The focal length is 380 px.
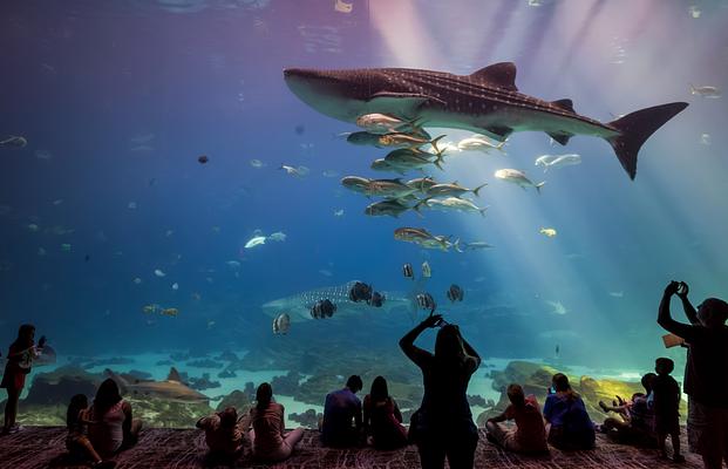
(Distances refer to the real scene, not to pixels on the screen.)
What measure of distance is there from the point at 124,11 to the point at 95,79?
13692mm

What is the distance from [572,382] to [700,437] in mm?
10711

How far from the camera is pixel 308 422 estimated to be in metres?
11.8

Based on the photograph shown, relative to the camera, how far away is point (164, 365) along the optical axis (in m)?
28.4

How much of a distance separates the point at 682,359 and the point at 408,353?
3683 centimetres

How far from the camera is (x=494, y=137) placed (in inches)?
205

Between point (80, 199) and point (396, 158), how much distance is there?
72996mm

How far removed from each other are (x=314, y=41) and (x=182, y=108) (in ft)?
74.6

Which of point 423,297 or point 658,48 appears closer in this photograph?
point 423,297

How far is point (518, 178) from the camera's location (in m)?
11.5

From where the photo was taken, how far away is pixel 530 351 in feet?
116

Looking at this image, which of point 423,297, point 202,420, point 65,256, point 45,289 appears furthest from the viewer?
point 65,256

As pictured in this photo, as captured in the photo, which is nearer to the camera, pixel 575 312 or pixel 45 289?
pixel 45 289

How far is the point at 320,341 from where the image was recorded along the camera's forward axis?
25781 millimetres

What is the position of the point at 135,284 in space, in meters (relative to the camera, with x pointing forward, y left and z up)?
(60.31, 36.51, -7.96)

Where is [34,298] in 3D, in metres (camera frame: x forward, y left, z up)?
(43.78, 38.19, -7.41)

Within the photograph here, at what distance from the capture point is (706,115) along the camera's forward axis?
101 feet

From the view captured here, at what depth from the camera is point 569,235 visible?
7106 cm

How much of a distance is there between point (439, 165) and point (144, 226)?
82.2 metres

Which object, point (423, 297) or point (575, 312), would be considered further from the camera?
point (575, 312)

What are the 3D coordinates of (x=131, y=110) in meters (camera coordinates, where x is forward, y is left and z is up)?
(39.28, 24.14, 12.87)

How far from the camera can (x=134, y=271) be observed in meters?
64.2

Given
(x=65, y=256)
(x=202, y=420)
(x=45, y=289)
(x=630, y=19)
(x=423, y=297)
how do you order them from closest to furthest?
(x=202, y=420), (x=423, y=297), (x=630, y=19), (x=45, y=289), (x=65, y=256)
